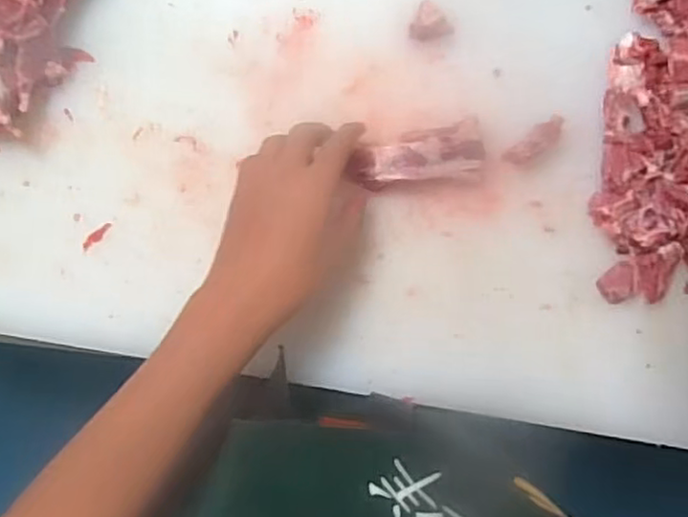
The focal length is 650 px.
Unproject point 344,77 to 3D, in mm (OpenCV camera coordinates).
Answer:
(1, -152, 530)

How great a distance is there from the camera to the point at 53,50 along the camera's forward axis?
477 millimetres

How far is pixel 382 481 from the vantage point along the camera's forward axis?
267 millimetres

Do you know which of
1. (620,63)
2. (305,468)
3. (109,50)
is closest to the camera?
(305,468)

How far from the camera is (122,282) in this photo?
52.1cm

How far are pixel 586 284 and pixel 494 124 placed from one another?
158 millimetres

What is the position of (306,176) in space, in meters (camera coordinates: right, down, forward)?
(-0.026, -0.058, 0.451)

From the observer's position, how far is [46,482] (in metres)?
0.36

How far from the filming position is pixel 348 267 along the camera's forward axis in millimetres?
539

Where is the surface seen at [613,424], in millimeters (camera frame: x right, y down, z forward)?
(225, 135, 582)

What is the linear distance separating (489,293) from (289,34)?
0.898 ft

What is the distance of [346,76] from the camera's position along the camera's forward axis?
1.741ft

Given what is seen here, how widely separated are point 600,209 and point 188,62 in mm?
364

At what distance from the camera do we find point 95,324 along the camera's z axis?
0.52 metres

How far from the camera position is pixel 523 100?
549mm

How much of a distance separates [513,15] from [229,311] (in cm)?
34.7

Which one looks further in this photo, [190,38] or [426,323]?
[426,323]

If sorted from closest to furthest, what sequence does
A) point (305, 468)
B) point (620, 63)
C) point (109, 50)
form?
point (305, 468)
point (109, 50)
point (620, 63)

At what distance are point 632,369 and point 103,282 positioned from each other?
44.4 cm

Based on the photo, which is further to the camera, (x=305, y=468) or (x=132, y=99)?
(x=132, y=99)

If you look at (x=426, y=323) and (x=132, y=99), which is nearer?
(x=132, y=99)

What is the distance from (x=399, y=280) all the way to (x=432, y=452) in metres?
0.27

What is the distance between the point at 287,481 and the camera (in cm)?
24.8
